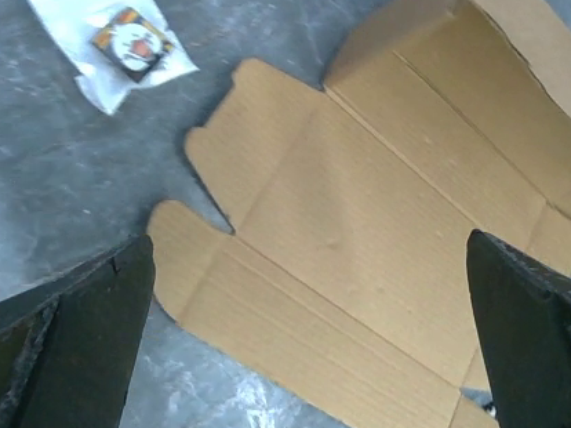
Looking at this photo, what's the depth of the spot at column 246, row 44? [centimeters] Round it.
Roughly 27 centimeters.
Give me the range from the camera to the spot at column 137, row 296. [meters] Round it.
Roughly 0.14 meters.
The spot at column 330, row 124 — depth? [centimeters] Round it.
Roughly 29 centimeters.
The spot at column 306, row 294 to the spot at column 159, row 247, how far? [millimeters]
Roughly 80 millimeters.
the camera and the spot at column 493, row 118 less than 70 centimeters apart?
Yep.
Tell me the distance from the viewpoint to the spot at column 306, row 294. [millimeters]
Roughly 281 millimeters.
